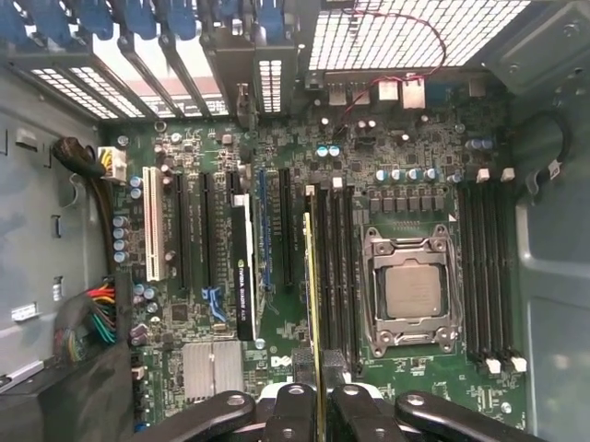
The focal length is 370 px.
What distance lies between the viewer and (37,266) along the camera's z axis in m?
0.205

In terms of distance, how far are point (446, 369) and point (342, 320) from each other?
94 mm

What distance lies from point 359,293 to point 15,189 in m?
0.234

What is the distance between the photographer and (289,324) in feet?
0.946

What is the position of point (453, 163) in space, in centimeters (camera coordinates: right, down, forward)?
(13.0, -5.1, 29.6)

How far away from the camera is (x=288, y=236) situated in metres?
0.282

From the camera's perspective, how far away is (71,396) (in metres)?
0.189

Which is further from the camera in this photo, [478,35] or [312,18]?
[478,35]

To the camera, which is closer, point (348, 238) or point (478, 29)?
point (478, 29)

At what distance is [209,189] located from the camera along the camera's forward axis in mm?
279

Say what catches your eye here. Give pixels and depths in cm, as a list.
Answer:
- processor socket (411, 289): 28.5 cm

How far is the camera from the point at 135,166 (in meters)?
0.286

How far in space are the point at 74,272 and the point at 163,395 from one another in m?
0.118

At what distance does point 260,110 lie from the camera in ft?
0.898

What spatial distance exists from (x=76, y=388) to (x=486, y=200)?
1.016ft

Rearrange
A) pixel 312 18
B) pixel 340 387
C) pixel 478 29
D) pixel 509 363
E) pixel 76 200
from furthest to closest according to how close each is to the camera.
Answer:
1. pixel 509 363
2. pixel 76 200
3. pixel 478 29
4. pixel 312 18
5. pixel 340 387

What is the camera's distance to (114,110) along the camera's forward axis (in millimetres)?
259

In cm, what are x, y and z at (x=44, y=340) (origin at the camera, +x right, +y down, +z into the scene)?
(-14.2, 6.5, 20.7)
